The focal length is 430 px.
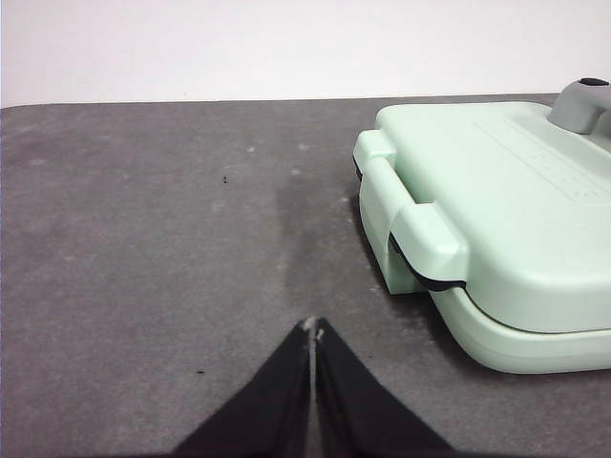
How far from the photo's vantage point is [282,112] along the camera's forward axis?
63.9cm

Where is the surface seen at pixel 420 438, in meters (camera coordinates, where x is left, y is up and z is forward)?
(-0.017, -0.033, 0.068)

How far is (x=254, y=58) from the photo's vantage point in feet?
2.164

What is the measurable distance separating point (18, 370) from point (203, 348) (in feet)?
0.340

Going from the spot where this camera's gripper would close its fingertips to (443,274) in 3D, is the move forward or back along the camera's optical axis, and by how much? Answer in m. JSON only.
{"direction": "forward", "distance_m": 0.104}

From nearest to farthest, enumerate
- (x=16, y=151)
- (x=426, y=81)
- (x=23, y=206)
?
(x=23, y=206) < (x=16, y=151) < (x=426, y=81)

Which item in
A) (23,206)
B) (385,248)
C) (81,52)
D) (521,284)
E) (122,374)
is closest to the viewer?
(521,284)

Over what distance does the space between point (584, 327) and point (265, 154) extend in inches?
14.99

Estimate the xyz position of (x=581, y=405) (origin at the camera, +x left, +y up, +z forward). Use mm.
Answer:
(-146, -96, 236)

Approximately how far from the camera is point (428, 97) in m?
0.719

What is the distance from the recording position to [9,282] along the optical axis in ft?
1.020

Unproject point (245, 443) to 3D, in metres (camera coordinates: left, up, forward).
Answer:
(0.011, -0.034, 0.068)

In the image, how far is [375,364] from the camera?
258 millimetres

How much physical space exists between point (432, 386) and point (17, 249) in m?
0.325

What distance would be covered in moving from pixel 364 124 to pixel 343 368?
0.543m

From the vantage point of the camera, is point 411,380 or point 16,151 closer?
point 411,380

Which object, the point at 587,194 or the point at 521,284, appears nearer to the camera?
the point at 521,284

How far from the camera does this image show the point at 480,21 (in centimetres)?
67.6

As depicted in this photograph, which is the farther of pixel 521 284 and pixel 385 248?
pixel 385 248

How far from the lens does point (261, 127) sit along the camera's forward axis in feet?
1.915

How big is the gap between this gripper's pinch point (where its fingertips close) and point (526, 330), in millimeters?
130

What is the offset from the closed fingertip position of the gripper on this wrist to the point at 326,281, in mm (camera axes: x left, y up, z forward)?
(-9, -9, 196)

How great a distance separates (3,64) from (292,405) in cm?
73.1

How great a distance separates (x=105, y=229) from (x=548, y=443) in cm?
34.8

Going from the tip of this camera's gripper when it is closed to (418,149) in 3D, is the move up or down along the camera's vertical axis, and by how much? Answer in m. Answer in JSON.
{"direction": "up", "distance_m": 0.087}

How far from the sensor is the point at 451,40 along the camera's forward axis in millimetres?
685

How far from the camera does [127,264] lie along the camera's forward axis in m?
0.331
